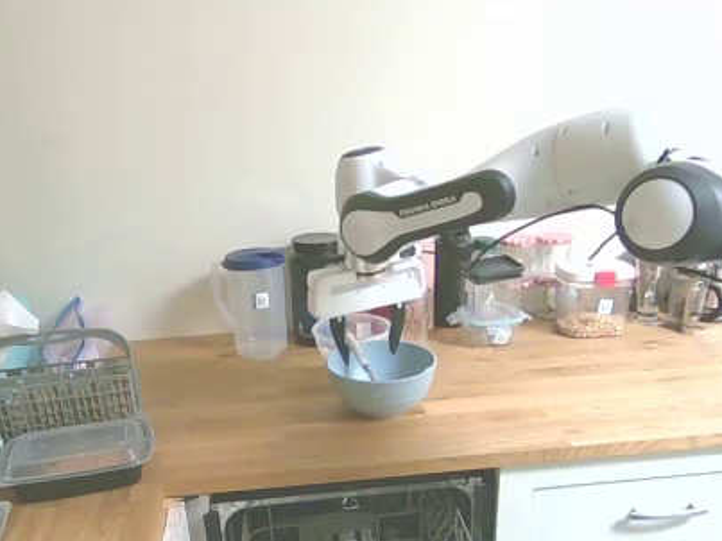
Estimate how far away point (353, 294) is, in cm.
114.3
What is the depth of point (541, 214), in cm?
85.8
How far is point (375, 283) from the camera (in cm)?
115.2
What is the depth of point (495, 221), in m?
0.870
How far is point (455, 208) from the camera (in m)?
0.872
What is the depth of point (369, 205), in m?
0.942
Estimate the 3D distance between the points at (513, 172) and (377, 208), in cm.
18.3
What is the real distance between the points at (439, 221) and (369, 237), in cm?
10.3
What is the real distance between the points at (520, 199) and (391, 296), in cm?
35.7
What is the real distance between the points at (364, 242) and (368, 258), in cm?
2.6
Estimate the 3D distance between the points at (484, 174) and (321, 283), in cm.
34.5
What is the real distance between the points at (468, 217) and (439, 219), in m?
0.039
